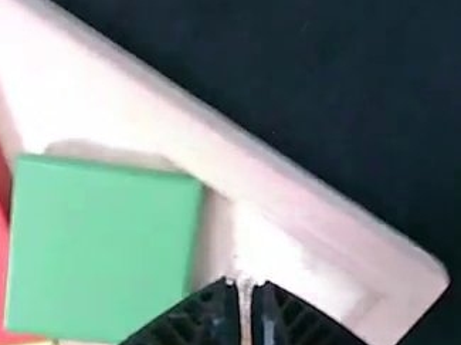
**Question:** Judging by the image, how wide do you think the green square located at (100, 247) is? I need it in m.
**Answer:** Approximately 0.037 m.

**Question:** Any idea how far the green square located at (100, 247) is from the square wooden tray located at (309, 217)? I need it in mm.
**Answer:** It's about 44 mm.

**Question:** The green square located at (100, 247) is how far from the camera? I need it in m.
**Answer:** Close to 0.132 m.

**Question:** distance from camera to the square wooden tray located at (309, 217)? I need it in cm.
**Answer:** Estimated at 13.2 cm.

